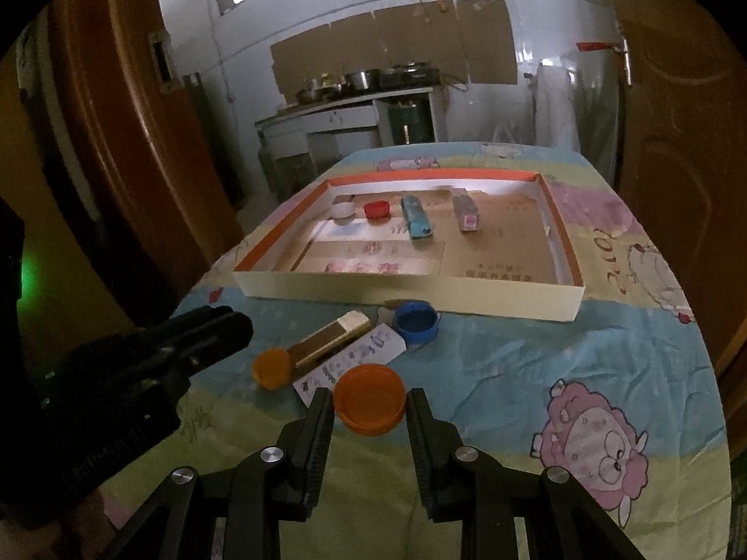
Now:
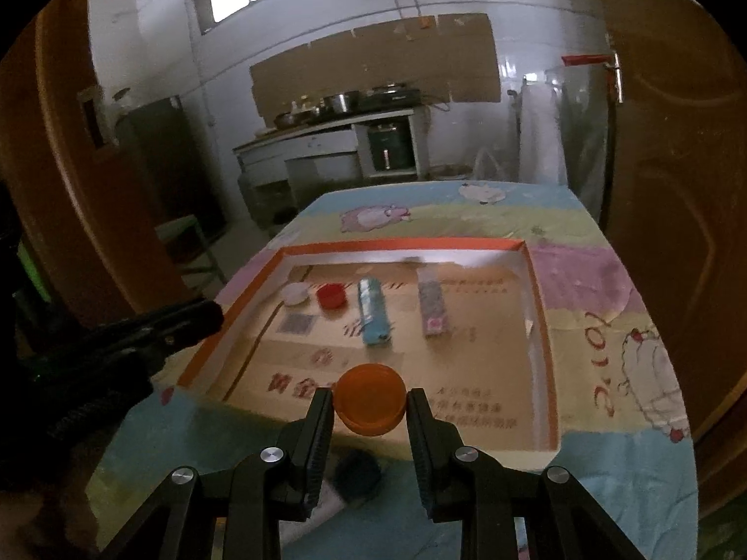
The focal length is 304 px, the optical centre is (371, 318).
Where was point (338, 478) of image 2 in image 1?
[399, 322]
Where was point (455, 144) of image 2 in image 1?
[472, 123]
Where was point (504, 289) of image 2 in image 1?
[524, 207]
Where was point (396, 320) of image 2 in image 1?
[435, 222]
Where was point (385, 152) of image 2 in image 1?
[405, 127]
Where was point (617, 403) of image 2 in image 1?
[628, 287]
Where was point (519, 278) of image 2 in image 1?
[536, 201]
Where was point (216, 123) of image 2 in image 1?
[235, 100]
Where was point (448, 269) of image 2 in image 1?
[475, 194]
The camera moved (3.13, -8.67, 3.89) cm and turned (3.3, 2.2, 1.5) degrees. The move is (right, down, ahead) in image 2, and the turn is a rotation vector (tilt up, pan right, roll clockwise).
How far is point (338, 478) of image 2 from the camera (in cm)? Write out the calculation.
In image 1: (399, 322)
Lens distortion: too large to triangulate
Depth by eye ≈ 16.9 cm
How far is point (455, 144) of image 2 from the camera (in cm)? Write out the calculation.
In image 1: (472, 123)
Lens distortion: too large to triangulate
Depth by eye ≈ 171.7 cm
